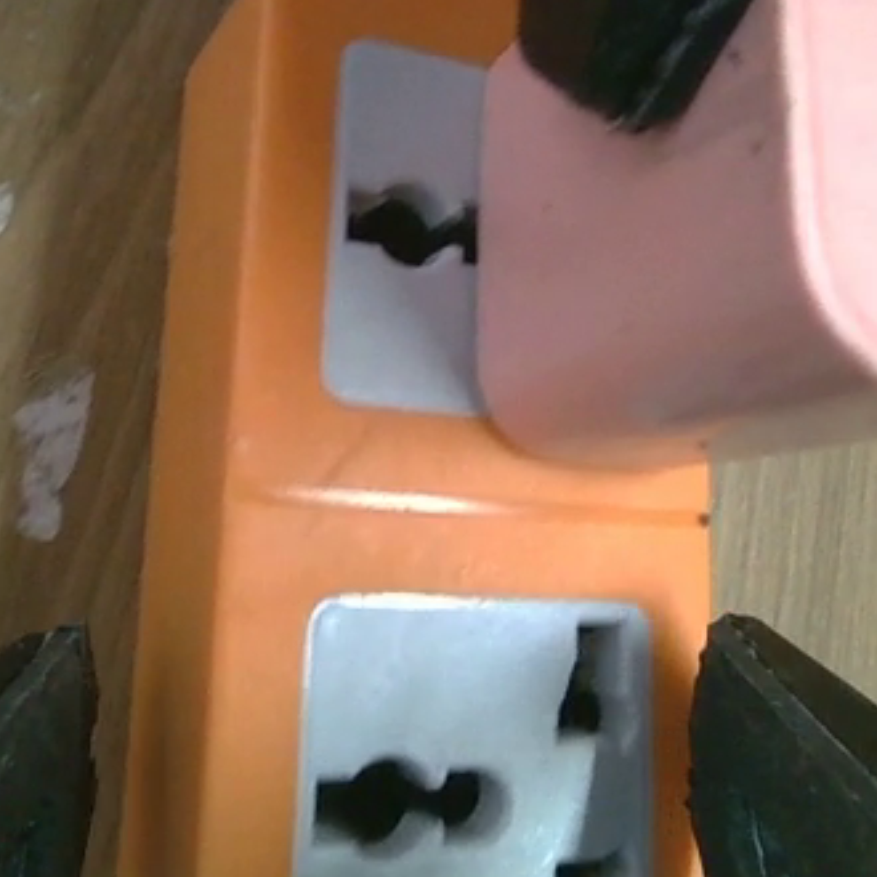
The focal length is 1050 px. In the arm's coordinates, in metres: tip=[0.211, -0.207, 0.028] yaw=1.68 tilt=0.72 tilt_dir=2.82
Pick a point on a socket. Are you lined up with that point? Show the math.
Socket: pixel (474, 729)
Spot straight below the gripper: (386, 695)
Offset right in the image ≈ 0.004 m
Offset up in the image ≈ -0.002 m
Image right, in the arm's axes = (cos(yaw), sin(yaw)) = (cos(1.68), sin(1.68)) = (-0.109, 0.994)
Image up, in the arm's axes = (-sin(yaw), cos(yaw)) = (-0.994, -0.109)
Move = offset right × image right + offset up × image up = 0.004 × (-0.109, 0.994) + (-0.002) × (-0.994, -0.109) = (0.002, 0.004) m
Target = tip + move = (0.211, -0.207) + (0.002, 0.004) = (0.213, -0.203) m
Length of the move = √(0.002² + 0.004²) = 0.004 m
Lined up (within 0.02 m)? 0.004 < 0.02, so yes
